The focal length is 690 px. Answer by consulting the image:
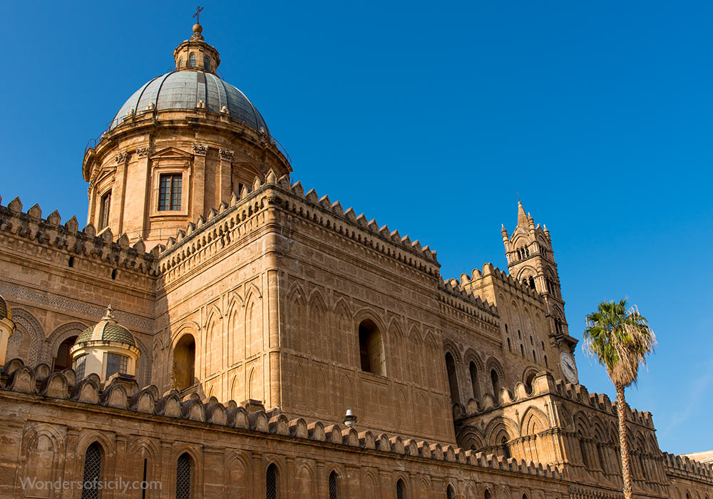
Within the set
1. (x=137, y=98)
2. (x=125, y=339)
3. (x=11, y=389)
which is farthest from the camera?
(x=137, y=98)

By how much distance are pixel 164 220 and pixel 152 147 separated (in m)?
3.55

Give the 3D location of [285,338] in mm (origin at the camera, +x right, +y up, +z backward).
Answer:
(-1954, -2445, -19062)

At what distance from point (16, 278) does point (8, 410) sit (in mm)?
10329

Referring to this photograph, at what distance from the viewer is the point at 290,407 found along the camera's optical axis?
59.5 feet

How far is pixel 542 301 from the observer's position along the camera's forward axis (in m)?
38.2

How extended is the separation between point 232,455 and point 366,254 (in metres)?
10.4

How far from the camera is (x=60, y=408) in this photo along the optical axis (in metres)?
11.9

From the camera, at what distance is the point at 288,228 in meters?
20.7

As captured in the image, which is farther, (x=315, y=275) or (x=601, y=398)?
(x=601, y=398)

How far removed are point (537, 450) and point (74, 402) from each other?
16356 mm

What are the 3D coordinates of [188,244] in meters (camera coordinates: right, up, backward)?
(-5.67, 0.16, -23.39)

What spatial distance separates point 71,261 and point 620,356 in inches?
729

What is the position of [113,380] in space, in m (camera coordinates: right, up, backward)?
(-4.89, -2.63, -13.94)

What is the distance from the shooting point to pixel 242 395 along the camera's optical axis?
19.1m

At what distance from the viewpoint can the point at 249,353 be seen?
19.4 m

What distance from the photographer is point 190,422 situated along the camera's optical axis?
44.3 ft

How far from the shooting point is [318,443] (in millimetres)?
15672

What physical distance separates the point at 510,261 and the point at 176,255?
2480 cm

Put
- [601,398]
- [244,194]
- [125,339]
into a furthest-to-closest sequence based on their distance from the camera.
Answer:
[601,398], [244,194], [125,339]

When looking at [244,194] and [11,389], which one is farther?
[244,194]

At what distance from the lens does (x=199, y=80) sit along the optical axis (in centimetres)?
3284

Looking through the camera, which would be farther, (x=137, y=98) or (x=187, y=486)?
(x=137, y=98)
